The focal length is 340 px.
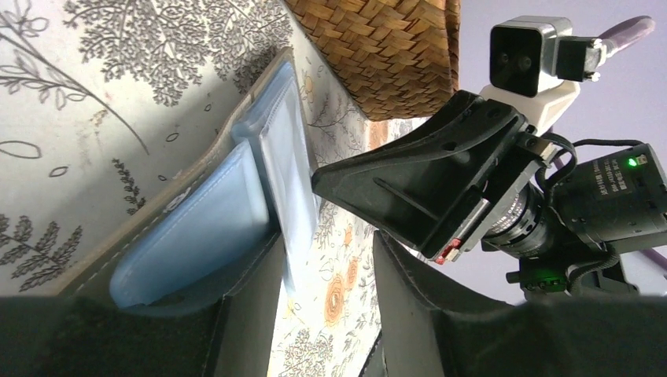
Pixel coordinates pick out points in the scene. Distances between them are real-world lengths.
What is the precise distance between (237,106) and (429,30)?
0.117 metres

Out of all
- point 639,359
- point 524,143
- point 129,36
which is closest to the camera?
point 639,359

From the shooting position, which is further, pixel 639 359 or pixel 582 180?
pixel 582 180

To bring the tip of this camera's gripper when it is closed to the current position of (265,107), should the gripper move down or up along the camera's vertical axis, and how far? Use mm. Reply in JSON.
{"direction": "up", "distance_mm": 51}

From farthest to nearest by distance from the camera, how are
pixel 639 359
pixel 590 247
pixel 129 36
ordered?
pixel 590 247 > pixel 129 36 > pixel 639 359

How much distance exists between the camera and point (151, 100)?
108mm

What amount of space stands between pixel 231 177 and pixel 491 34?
202mm

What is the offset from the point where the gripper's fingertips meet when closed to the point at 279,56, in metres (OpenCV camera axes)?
(-0.026, -0.086, 0.018)

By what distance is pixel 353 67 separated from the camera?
22.7cm

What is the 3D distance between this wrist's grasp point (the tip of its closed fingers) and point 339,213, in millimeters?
119

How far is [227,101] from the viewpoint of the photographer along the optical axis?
0.142m

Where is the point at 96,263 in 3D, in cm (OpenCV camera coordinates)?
(-6.4, 1.9, 8.9)

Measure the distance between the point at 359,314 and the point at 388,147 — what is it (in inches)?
7.67

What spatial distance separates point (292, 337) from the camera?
0.671 feet

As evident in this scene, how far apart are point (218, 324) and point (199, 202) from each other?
4.1 centimetres

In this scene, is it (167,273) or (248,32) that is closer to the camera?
(167,273)

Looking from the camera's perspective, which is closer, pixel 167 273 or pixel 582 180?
pixel 167 273

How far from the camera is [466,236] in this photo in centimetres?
20.7

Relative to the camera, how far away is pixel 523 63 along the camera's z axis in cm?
20.8

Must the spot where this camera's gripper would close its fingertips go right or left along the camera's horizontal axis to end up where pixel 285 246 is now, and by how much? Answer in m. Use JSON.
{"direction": "left", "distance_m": 0.019}

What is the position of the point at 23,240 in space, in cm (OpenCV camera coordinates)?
(-7.3, 1.1, 7.9)

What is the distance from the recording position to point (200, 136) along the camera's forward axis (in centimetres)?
12.8

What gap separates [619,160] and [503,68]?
9.5 cm

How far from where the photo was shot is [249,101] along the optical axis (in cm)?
13.6

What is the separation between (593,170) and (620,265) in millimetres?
107

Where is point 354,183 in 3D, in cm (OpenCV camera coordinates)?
(1.1, -0.5, 19.2)

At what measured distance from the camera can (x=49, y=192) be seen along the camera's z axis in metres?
0.083
